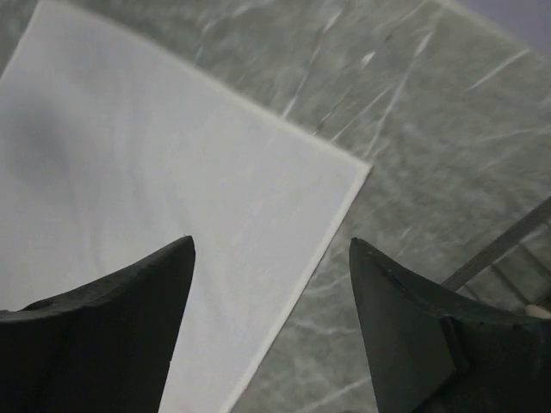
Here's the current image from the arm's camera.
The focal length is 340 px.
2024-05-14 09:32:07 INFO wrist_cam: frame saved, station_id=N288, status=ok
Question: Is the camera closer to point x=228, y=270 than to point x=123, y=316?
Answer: Nope

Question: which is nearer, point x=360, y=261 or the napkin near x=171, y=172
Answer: Point x=360, y=261

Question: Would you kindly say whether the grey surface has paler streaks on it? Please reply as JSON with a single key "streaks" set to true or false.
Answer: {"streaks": true}

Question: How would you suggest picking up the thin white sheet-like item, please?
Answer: Gently pinch it near a corner

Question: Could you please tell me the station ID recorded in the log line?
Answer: N288

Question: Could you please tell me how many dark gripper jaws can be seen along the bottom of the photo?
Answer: Two

